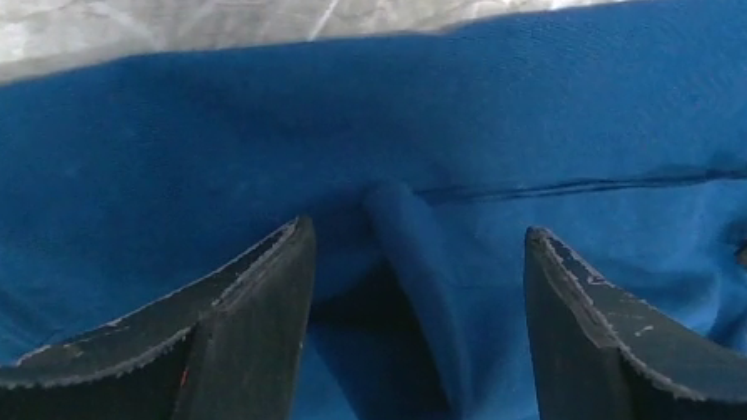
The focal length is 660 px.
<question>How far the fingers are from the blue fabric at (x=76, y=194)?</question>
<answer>7.1 centimeters</answer>
